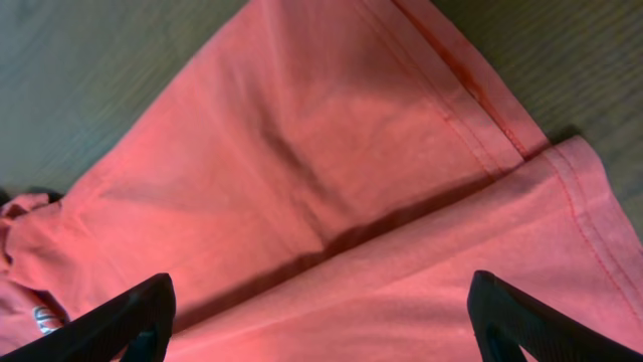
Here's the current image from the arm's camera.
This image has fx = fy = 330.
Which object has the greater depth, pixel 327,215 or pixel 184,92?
The more distant is pixel 184,92.
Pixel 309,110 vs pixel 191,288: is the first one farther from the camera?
No
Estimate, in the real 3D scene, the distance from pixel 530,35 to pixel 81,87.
The distance is about 37.9 cm.
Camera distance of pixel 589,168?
That's 16.5 cm.
